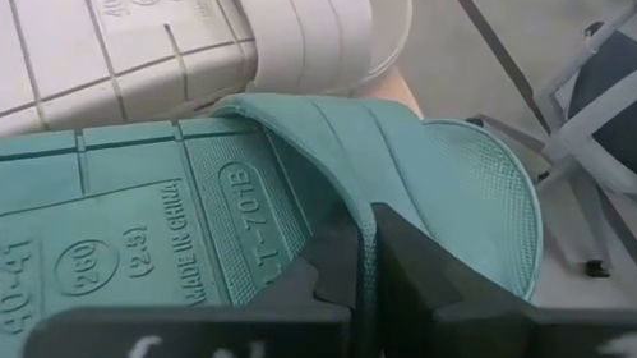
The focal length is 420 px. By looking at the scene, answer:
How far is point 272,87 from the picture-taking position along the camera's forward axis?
0.623ft

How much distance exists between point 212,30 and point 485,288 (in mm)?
152

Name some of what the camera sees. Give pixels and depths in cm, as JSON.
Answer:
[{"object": "teal slide", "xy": [137, 228], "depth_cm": 10.6}, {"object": "grey slide", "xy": [100, 22], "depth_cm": 16.1}]

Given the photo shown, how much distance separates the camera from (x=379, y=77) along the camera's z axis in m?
0.254

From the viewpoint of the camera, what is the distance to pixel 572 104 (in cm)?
110.4

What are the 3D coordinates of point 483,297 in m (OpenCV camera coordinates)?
(0.025, 0.018, 0.062)

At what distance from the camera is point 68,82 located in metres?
0.149

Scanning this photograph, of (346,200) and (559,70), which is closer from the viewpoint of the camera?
(346,200)

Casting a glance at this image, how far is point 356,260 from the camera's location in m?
0.076

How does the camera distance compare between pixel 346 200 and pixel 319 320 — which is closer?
pixel 319 320

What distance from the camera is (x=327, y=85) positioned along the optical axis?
21.2 cm

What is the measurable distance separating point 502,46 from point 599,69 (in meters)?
0.752

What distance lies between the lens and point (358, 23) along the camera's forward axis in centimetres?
20.7

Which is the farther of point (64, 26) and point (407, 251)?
point (64, 26)

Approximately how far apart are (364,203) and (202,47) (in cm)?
11.1

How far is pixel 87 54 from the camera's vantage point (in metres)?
0.155

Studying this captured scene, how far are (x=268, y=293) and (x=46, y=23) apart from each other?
0.154 metres

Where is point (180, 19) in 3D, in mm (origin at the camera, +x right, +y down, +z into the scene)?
(-58, -67, 171)
